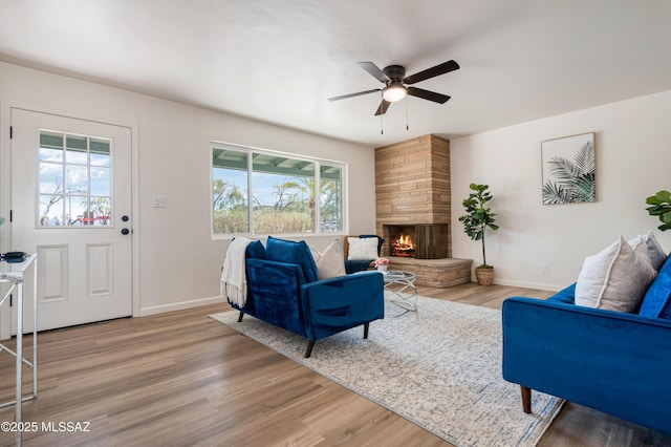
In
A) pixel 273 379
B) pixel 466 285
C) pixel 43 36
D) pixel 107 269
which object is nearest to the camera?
pixel 273 379

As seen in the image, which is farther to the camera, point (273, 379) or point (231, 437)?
point (273, 379)

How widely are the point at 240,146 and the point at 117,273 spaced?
2.21 metres

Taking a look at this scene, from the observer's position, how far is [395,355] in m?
2.41

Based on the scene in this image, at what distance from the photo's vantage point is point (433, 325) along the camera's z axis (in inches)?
122

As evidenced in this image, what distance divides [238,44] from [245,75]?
547mm

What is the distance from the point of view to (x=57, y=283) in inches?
122

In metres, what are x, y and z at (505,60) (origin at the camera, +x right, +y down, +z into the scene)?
(1.59, -1.52, 2.92)

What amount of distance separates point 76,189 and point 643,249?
15.3ft

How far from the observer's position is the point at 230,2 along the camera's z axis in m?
2.14

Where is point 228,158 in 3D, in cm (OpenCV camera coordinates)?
(-152, -91, 443)

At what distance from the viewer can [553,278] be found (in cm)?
455

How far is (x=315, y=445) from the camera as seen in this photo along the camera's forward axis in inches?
57.0

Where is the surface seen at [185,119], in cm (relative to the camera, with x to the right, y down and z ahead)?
(-188, -131, 392)

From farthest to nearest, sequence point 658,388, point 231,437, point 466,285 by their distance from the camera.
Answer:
1. point 466,285
2. point 231,437
3. point 658,388

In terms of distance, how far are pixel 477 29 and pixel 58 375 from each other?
3984mm

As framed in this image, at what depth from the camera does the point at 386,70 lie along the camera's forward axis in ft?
9.84

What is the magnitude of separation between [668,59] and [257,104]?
4.25m

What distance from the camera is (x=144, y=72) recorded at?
3.09 meters

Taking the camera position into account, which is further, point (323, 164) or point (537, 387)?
point (323, 164)

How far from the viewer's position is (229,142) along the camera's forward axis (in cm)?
431

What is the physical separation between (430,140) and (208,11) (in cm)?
403

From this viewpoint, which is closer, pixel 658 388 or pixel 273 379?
pixel 658 388
